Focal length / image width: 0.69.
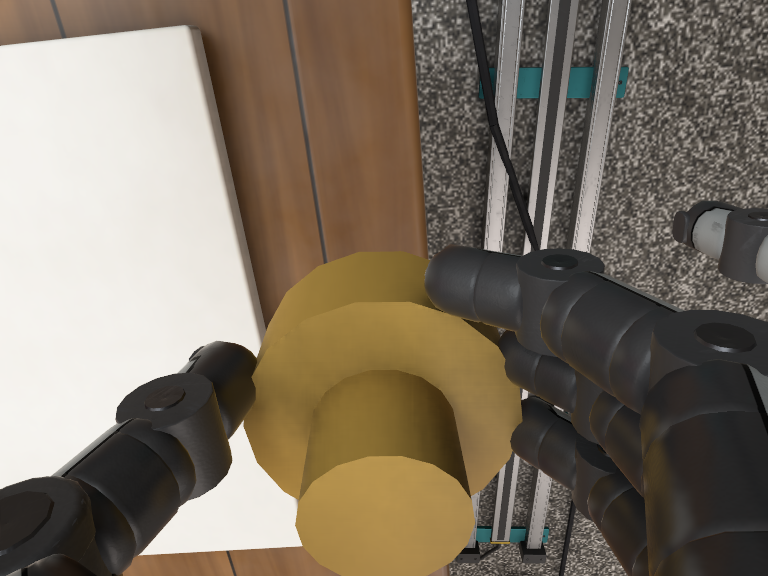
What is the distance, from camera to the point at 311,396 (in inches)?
5.04

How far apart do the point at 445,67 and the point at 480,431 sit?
108.3 cm

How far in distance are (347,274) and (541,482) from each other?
1.56 metres

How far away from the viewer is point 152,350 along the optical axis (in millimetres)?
372

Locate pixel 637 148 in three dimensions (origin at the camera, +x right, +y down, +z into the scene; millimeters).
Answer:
(549, -302, 1159)

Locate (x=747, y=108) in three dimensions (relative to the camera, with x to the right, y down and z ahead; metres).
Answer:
(0.762, -0.376, 1.121)

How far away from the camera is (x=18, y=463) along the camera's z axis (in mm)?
418

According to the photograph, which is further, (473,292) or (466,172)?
(466,172)

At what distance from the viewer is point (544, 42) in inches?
41.71

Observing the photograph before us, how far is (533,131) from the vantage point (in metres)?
1.15

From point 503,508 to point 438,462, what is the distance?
1636 millimetres

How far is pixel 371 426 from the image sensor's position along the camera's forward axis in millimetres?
107

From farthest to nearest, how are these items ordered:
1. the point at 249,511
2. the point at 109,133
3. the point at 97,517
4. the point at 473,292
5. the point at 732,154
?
the point at 732,154 → the point at 249,511 → the point at 109,133 → the point at 473,292 → the point at 97,517

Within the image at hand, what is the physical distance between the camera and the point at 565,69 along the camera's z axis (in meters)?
1.07

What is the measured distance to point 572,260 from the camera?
10.1cm

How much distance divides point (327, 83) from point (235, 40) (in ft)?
0.19

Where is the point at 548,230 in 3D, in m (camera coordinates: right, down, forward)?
(0.373, -0.130, 1.213)

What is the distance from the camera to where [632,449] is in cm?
9.4

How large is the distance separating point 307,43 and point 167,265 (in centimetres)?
16.2

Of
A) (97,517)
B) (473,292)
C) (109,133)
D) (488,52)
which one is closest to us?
(97,517)

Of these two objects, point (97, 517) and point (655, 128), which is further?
point (655, 128)

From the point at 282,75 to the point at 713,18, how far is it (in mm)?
1098

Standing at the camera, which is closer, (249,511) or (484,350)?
(484,350)
